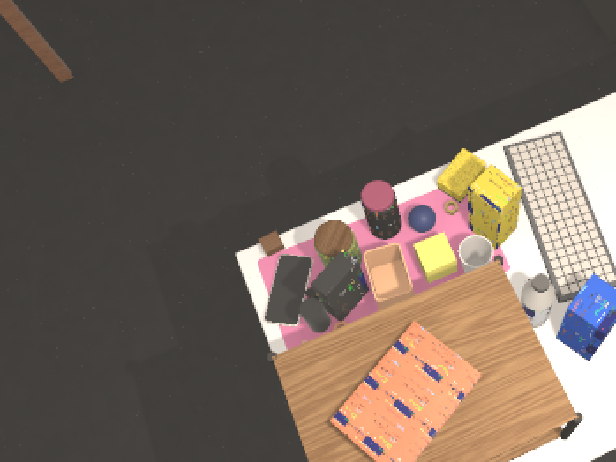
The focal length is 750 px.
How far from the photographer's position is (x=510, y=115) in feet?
7.994

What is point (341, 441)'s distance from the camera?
118.5 cm

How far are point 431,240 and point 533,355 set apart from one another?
0.340 meters

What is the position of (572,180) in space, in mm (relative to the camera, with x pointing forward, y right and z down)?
(1469, 537, -102)

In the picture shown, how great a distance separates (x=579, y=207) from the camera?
1.442m

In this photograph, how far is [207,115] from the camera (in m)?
2.661

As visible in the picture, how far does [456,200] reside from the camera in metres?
1.518

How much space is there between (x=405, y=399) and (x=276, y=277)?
1.465 feet

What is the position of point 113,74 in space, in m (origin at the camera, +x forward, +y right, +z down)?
(2.801, -0.664, -0.548)

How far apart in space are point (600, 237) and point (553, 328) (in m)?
0.211

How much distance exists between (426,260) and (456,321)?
0.218 metres

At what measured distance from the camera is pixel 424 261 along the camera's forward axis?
141.6cm

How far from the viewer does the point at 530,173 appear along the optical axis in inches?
58.78

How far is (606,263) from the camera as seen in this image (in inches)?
54.69

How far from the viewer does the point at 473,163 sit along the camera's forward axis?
150.5 centimetres

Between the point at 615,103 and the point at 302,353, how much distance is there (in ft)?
2.848

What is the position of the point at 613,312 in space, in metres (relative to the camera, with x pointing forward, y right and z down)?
(1.172, 0.498, 0.137)
